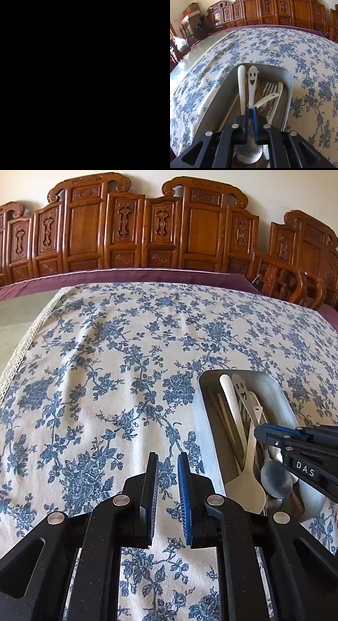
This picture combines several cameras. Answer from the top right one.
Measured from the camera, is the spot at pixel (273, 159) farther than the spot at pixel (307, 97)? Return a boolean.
False
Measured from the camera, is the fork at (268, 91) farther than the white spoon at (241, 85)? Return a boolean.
True
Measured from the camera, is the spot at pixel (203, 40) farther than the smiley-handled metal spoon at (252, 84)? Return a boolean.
True
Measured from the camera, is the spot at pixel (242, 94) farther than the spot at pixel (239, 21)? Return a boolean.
False
